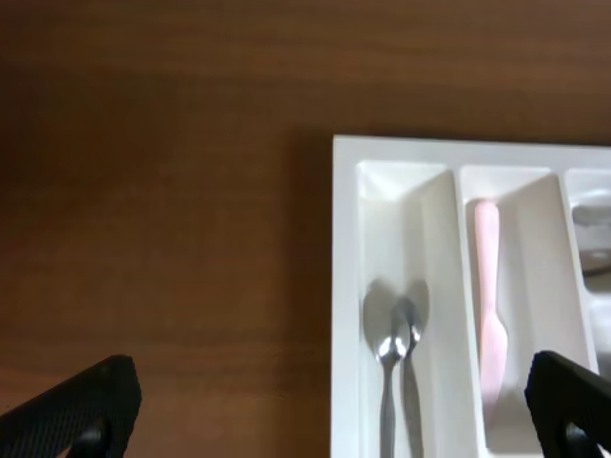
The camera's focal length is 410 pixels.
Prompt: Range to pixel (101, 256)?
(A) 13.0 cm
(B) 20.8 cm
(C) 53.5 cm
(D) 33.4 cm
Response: (D) 33.4 cm

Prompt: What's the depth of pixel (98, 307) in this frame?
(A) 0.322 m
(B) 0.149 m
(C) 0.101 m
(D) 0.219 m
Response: (A) 0.322 m

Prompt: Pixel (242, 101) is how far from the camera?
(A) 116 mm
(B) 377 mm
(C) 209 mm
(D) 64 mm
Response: (B) 377 mm

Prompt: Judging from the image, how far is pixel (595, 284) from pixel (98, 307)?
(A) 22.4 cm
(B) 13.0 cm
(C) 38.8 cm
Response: (C) 38.8 cm

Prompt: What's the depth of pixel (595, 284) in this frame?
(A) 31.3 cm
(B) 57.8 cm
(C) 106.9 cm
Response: (A) 31.3 cm

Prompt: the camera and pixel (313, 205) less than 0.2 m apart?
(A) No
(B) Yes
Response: (A) No

